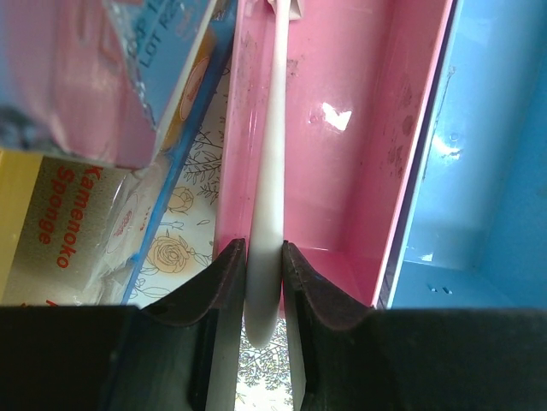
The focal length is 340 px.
Prompt: Point to a cream-white stick, then give the depth in centimetres.
Response: (x=272, y=163), 14.3 centimetres

Prompt: distance camera the surface at (x=187, y=121)
Response: About 18.5 centimetres

